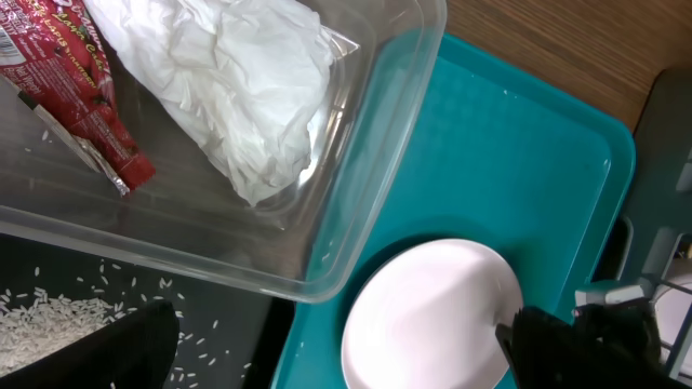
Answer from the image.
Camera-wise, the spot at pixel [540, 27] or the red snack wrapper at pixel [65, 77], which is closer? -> red snack wrapper at pixel [65, 77]
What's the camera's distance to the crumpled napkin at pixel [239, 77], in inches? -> 8.6
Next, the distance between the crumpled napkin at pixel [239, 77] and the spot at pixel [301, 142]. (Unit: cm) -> 5.9
